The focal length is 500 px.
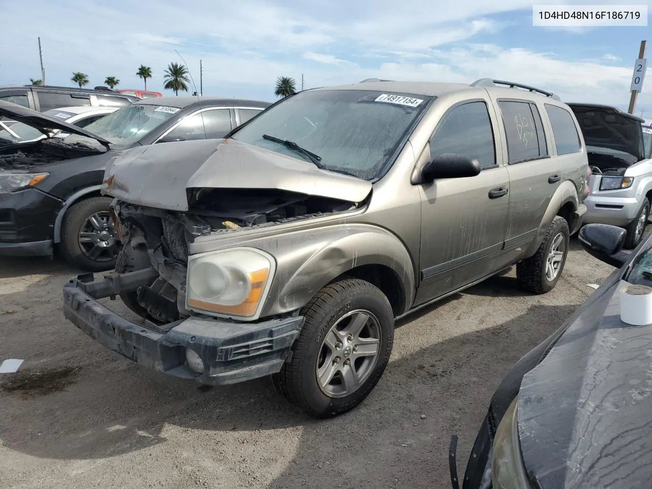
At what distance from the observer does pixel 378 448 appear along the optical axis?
99.8 inches

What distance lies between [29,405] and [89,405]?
0.34 m

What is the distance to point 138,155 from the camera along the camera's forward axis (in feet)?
10.2

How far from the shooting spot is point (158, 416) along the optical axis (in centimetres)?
277

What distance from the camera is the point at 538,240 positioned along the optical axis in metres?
4.33

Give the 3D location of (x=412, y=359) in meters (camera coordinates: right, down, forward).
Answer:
(0.60, 0.79, 3.45)

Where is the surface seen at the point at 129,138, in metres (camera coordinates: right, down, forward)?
(-2.23, -1.21, 5.68)

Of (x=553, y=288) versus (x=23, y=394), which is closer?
(x=23, y=394)

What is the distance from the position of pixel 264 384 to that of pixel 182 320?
0.83 metres

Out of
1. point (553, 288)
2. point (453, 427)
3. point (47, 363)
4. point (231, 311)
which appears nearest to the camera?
point (231, 311)

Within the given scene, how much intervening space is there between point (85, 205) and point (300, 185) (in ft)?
10.5

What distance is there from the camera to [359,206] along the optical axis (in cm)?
277

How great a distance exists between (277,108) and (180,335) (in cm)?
230

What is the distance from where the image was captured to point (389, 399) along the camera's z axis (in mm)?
2957

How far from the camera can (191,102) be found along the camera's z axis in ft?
19.0

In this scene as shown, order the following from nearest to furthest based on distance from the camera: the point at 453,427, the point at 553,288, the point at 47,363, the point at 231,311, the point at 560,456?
the point at 560,456
the point at 231,311
the point at 453,427
the point at 47,363
the point at 553,288

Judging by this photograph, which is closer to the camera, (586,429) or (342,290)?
(586,429)

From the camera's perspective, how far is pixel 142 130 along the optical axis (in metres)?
5.72

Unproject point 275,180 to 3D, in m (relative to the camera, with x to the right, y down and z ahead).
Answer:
(-0.26, -0.33, 2.54)

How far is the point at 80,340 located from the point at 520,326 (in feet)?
11.2

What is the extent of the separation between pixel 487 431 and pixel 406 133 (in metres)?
1.89

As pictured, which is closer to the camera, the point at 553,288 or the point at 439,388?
the point at 439,388

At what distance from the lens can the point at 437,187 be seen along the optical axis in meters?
3.11
